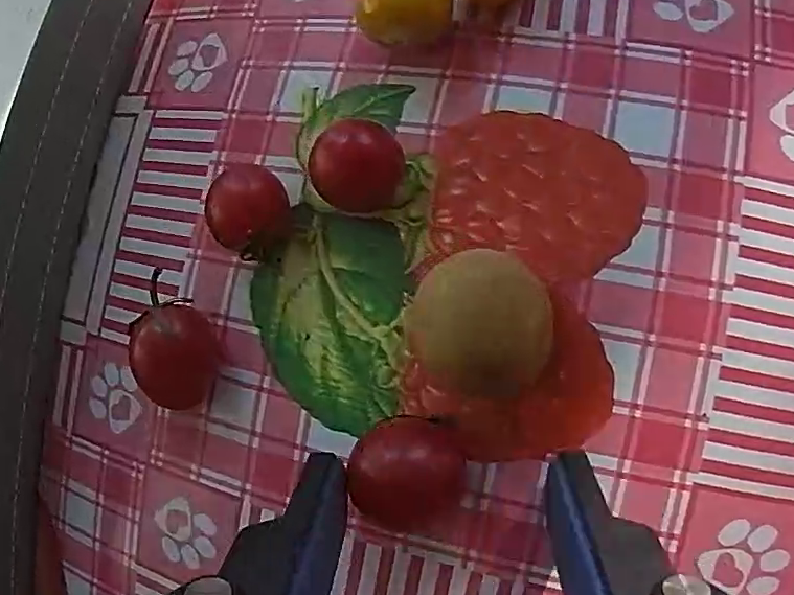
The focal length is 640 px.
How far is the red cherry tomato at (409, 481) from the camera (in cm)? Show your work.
Real size ~ 2.3 cm
Endpoints: (389, 420), (425, 527)
Apparent size = sqrt((425 - 389)**2 + (527 - 420)**2) = 113 px
Depth = focal length * real size / apparent size = 640 * 2.3 / 113 = 13.0 cm
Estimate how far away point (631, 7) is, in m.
0.14
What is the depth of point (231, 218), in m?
0.14
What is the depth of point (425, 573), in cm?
13.2
